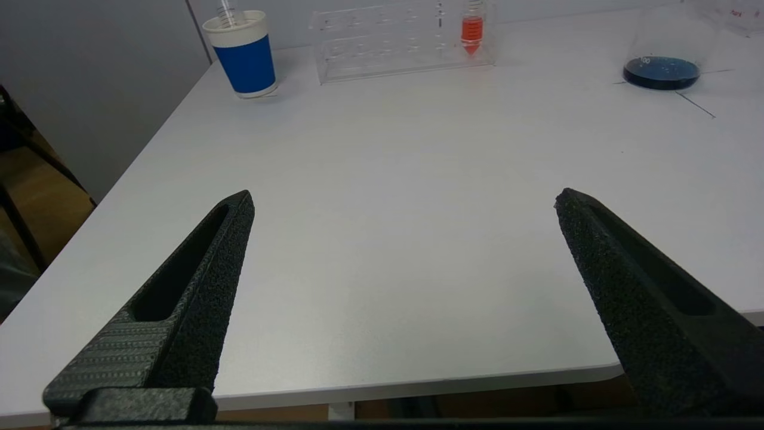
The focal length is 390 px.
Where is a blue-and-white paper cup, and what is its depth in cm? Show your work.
Pixel: (240, 42)
Edges: (235, 26), (251, 97)
Size in pixels = sqrt((251 - 235)^2 + (97 - 26)^2) = 73 px
True size ≈ 9.0 cm
Depth = focal length * true size / size in pixels = 390 * 9.0 / 73 = 48.1 cm
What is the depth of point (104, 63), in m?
0.730
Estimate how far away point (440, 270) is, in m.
0.264
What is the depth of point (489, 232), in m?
0.286
